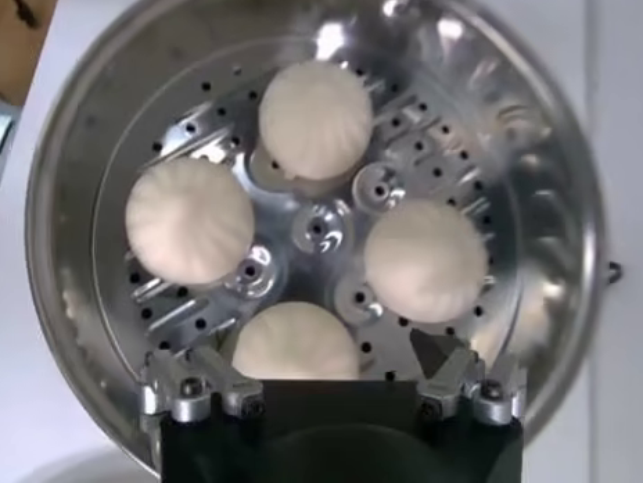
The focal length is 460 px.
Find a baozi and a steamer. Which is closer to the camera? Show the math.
Baozi: at (315, 118), depth ≈ 28.1 cm
Steamer: at (63, 181), depth ≈ 23.9 cm
Compare the depths: 23.9 < 28.1
Closer: steamer
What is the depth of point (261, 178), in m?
0.305
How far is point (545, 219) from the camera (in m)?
0.263
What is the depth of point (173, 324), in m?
0.280
